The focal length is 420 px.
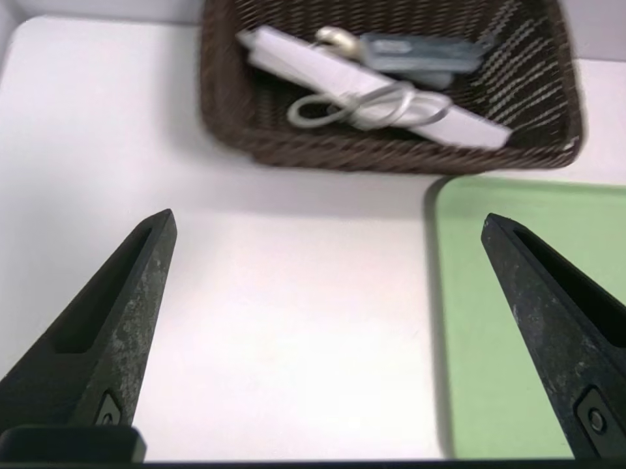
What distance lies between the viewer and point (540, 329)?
9.7 centimetres

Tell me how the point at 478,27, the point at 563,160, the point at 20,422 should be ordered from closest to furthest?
the point at 20,422, the point at 563,160, the point at 478,27

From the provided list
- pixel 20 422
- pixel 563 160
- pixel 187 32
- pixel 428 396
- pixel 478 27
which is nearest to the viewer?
pixel 20 422

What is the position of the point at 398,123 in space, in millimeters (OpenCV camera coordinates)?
(73, -95, 361)

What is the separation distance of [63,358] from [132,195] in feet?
1.104

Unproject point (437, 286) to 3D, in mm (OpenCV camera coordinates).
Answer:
(111, 46, 380)

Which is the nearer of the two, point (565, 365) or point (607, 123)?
point (565, 365)

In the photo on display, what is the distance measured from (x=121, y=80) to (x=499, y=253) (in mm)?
420

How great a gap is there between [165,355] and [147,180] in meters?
0.160

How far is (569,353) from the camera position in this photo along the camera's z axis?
8.5 centimetres

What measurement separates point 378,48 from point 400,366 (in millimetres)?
282

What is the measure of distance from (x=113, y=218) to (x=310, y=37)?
0.259m

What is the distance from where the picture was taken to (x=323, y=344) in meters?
0.353

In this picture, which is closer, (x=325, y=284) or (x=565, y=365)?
(x=565, y=365)

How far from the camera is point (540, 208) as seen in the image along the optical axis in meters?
0.415

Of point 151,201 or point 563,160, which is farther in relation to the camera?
point 151,201

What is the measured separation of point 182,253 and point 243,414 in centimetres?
14.4

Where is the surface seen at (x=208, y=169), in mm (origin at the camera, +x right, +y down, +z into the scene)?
(-99, -62, 395)

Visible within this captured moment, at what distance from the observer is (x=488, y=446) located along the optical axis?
34.0cm

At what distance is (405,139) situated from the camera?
0.406 metres

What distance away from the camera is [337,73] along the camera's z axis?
1.179ft

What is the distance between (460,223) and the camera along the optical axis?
15.77 inches

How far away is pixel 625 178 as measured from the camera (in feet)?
1.436
